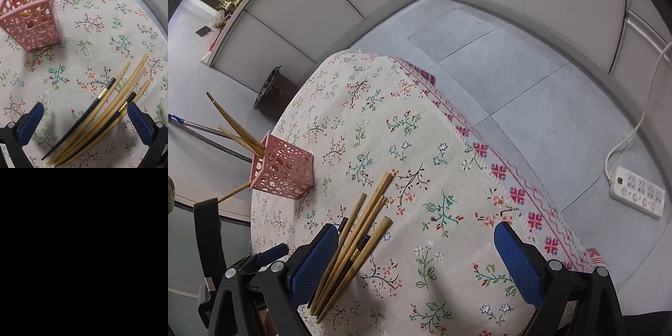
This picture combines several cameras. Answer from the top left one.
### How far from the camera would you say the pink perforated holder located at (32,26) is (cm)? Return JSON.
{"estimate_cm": 10.7}

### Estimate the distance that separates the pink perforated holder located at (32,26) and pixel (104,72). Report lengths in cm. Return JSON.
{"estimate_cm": 12.8}

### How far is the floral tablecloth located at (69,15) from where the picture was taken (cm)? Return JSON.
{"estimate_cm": 17.5}

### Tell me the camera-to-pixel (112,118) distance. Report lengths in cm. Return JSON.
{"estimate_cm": 15.3}

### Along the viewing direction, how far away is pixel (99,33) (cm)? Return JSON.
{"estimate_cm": 17.2}

